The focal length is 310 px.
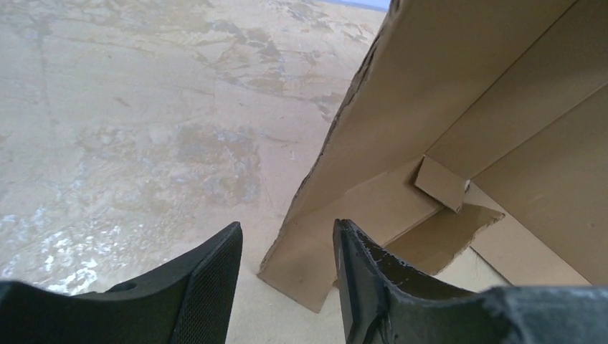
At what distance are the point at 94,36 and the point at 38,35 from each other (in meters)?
0.04

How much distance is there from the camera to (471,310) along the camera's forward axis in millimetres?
41

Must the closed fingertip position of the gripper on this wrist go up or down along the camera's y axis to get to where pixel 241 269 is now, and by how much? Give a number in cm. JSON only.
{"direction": "down", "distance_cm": 5.0}

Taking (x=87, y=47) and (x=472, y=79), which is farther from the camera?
(x=87, y=47)

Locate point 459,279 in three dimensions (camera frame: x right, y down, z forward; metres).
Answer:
(0.154, 0.107, 0.312)

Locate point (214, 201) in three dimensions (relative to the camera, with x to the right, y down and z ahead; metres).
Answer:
(-0.079, 0.022, 0.258)

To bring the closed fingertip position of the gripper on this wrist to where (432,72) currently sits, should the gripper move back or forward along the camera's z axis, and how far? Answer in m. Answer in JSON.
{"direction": "forward", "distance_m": 0.029}

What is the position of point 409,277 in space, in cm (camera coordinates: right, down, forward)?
(2.8, 2.8, 8.4)

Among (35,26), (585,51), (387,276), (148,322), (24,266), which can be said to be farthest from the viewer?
(35,26)

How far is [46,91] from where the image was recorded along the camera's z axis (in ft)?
0.81

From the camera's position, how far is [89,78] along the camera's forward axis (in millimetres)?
266

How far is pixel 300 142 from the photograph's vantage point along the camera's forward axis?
317 millimetres

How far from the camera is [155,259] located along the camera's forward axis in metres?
0.22

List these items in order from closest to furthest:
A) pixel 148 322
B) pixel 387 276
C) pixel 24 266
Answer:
pixel 148 322, pixel 387 276, pixel 24 266

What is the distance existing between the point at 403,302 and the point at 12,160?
28.1 cm

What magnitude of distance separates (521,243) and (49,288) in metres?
0.43

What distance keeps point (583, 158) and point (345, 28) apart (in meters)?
0.32

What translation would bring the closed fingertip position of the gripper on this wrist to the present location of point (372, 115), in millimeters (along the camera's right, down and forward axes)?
(45, -59, 30)

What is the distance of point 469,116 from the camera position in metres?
0.29

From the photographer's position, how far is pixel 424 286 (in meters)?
0.08

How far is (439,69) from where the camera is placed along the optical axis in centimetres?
17.9

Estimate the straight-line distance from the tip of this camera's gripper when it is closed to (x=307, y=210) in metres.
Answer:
0.13

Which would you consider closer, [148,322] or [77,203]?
[148,322]

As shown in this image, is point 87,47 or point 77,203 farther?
point 87,47

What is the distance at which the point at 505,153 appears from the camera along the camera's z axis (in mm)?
301

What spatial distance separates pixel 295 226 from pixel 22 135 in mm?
220

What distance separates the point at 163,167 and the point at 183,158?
0.058ft
